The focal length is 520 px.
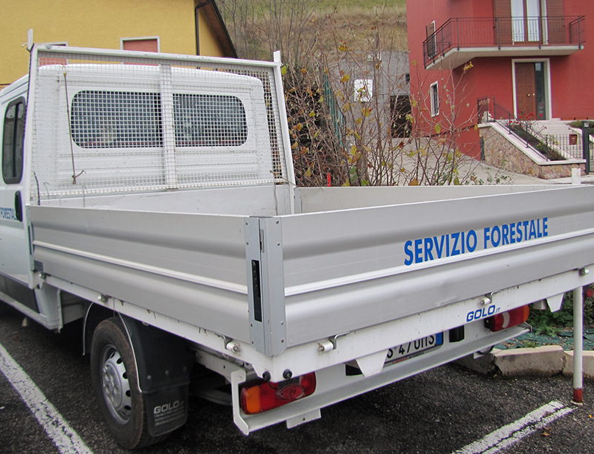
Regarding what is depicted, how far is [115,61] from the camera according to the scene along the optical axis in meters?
4.05

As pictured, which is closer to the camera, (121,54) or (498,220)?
(498,220)

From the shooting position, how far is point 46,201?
387 cm

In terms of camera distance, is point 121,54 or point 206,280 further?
point 121,54

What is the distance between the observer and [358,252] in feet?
7.16

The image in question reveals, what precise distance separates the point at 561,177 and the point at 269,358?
19333 mm

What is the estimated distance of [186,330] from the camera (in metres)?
2.36

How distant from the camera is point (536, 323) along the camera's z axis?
15.7 ft

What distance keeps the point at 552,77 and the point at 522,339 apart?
78.4ft

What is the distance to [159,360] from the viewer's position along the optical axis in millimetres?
2785

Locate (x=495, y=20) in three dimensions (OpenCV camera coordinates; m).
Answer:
(9.04, -9.47, 23.70)

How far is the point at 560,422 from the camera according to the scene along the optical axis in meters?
3.40

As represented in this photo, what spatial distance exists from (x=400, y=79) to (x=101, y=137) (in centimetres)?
447

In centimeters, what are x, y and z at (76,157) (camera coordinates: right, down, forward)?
(-174, -55, 399)

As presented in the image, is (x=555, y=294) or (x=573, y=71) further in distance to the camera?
(x=573, y=71)

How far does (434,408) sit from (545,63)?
25271 mm

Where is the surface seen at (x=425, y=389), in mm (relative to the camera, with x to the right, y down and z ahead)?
(941, 1191, 3886)

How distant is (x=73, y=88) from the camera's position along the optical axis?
156 inches

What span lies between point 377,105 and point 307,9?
5.67 m

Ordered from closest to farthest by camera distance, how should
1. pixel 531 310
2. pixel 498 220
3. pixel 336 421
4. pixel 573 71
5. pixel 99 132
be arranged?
pixel 498 220 → pixel 336 421 → pixel 99 132 → pixel 531 310 → pixel 573 71

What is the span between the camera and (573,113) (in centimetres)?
2483

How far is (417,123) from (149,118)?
4.18 meters

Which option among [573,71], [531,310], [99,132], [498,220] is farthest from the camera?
[573,71]
